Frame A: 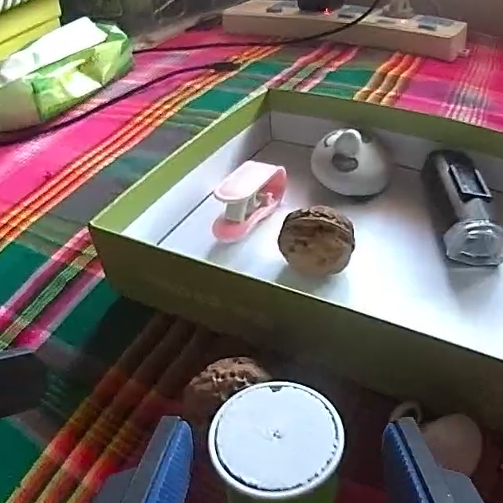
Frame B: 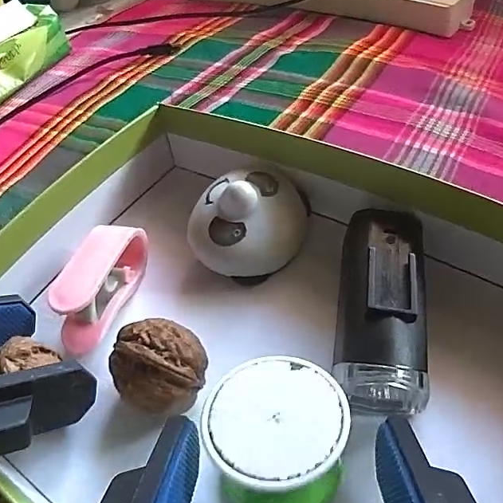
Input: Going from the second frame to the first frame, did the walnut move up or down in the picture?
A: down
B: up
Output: B
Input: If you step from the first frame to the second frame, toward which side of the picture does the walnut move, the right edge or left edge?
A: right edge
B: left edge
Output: B
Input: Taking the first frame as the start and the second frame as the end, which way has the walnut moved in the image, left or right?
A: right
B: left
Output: B
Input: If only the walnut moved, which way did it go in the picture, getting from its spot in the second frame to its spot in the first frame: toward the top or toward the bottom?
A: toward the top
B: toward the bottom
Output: A
